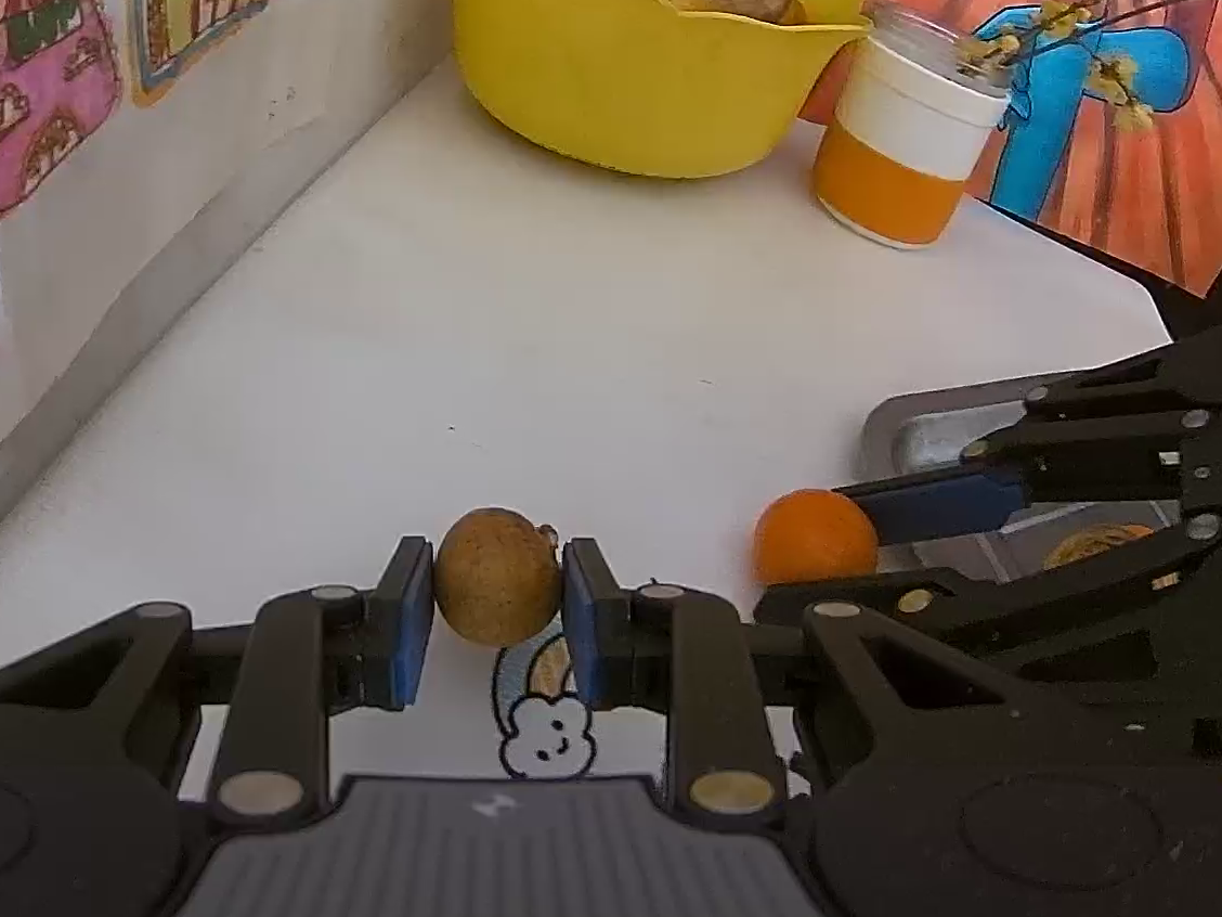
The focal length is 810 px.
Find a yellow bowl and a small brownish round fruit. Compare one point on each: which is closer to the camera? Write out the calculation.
Yellow bowl: at (599, 69), depth ~ 29.5 cm
Small brownish round fruit: at (496, 590), depth ~ 14.3 cm
Depths: 14.3 < 29.5
Closer: small brownish round fruit
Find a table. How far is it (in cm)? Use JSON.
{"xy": [491, 319], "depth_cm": 26.1}
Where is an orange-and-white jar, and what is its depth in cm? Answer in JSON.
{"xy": [902, 145], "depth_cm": 32.6}
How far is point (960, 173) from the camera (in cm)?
33.1
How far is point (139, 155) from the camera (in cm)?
17.5
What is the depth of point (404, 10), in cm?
34.4
